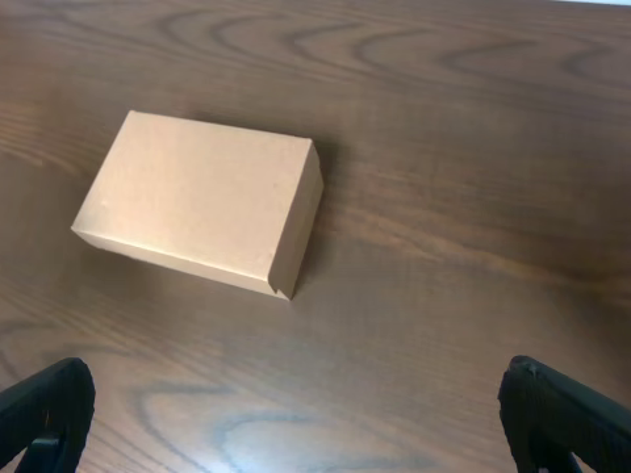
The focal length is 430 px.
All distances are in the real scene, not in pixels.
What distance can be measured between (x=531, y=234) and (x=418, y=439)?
0.729ft

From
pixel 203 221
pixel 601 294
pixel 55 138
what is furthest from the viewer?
pixel 55 138

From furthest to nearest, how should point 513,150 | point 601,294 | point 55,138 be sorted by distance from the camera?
1. point 55,138
2. point 513,150
3. point 601,294

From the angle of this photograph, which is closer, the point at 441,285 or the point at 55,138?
the point at 441,285

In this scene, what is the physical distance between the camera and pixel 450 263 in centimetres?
42.9

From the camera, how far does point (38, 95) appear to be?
1.919 feet

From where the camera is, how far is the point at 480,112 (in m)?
0.480

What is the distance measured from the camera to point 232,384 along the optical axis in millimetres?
417

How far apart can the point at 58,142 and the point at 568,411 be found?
633 mm

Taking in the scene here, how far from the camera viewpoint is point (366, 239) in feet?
1.472

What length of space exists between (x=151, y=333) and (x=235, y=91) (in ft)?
1.019

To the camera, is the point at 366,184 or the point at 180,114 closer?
the point at 366,184

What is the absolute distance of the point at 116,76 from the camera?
57.4 cm

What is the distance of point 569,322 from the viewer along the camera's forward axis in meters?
0.397

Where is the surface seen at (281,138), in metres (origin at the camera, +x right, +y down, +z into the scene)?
(-0.031, -0.088, 0.384)

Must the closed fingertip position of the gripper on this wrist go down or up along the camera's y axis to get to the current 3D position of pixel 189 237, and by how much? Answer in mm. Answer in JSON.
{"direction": "up", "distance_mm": 34}

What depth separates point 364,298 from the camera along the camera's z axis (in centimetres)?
42.8

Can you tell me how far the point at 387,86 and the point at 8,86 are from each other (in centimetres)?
54.9

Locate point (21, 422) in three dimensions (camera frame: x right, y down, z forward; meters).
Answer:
(-0.050, 0.032, 0.070)

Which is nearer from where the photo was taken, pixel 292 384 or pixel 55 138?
pixel 292 384

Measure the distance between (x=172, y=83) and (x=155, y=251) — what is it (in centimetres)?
29.7

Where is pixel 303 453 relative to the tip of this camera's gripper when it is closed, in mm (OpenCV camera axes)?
(-6, 164, 294)

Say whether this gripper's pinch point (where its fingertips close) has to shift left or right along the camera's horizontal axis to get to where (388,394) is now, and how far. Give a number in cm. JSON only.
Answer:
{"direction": "right", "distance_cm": 7.2}

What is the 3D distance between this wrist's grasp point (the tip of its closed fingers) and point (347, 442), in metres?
0.331

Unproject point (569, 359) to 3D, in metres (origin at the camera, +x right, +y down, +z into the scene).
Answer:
(0.224, 0.108, 0.387)

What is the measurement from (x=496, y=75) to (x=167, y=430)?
1.701 feet

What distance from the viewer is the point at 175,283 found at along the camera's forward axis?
46.1cm
